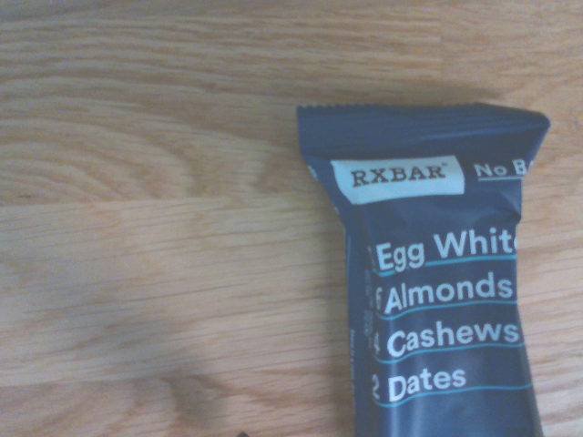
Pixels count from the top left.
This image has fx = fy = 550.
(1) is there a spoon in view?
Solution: no, there's no spoon in view.
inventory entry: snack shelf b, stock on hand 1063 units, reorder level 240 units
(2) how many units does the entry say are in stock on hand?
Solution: the entry says there are 1063 units on hand.
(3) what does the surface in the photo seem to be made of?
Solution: it looks like it's made of light brown wood.
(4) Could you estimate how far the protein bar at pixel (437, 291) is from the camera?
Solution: Depth: 141 mm.
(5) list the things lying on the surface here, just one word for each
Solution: bar
